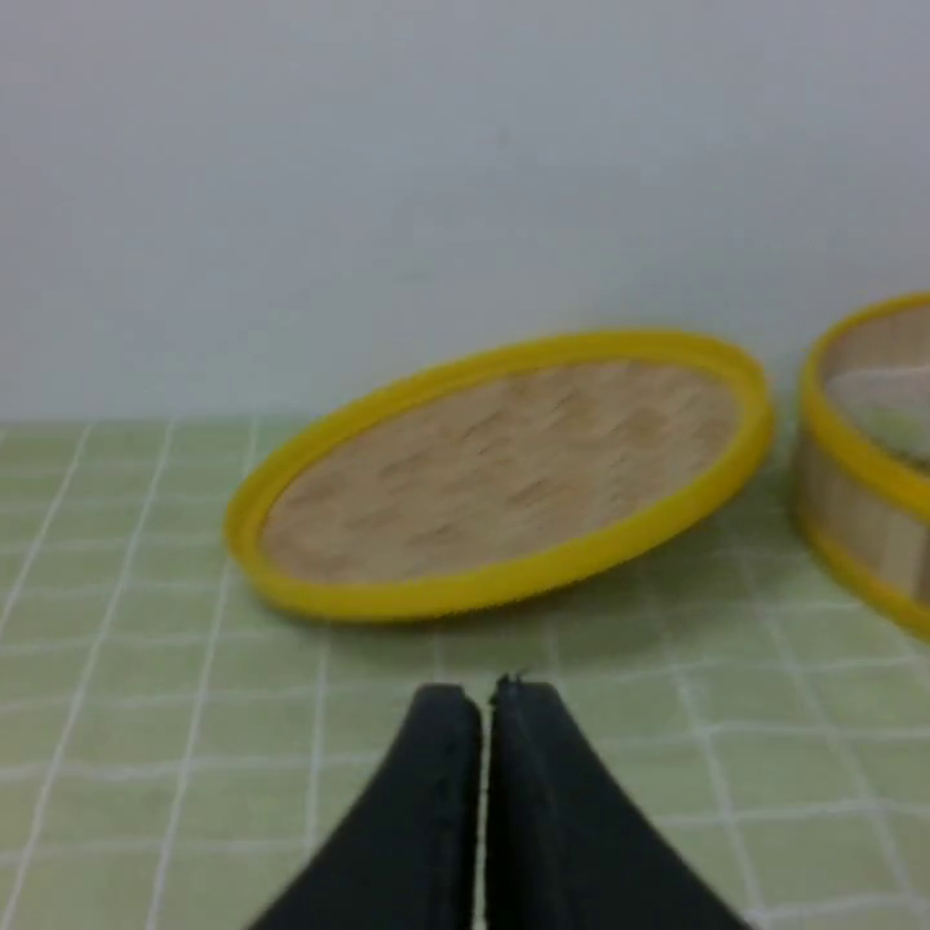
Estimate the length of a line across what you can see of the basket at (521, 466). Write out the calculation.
Physical span ≈ 24.1 cm
Edges: (234, 556), (768, 396)
Span in the image = √((768 - 234)² + (556 - 396)²) = 557 px
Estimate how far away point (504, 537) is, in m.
0.51
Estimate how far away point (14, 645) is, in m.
0.49
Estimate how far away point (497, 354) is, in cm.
63.7
